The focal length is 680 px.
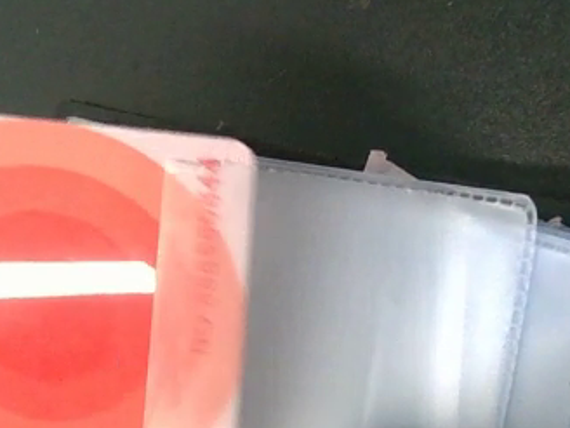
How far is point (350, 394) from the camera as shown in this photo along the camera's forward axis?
0.316 ft

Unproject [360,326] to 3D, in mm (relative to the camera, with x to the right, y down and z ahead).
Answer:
(11, 16, 96)

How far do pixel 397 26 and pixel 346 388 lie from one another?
5.9 cm

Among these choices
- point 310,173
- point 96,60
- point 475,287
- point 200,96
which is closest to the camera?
point 475,287

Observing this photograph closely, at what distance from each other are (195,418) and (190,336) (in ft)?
0.039

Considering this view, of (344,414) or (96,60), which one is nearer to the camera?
(344,414)

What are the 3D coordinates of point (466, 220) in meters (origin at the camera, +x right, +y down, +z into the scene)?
(0.024, 0.001, 0.088)

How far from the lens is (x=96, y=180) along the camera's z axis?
0.089 metres

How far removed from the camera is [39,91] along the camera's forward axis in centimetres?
18.1

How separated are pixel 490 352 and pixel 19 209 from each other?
0.208ft

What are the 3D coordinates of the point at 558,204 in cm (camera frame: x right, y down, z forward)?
(3.8, -0.1, 9.2)

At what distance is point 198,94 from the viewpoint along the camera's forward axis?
0.468 ft

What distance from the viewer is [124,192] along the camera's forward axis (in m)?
0.089

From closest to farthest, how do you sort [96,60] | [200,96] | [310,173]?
[310,173]
[200,96]
[96,60]

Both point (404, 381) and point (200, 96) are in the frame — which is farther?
point (200, 96)

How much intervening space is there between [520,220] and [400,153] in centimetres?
3.0

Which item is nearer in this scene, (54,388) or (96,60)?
(54,388)

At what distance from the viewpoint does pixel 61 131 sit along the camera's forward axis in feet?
0.291

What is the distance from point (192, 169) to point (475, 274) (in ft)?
0.126

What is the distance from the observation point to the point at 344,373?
0.319 feet

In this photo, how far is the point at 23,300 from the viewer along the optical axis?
93 millimetres

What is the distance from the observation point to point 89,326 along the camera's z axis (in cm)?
9.3

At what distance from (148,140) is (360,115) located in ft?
0.137
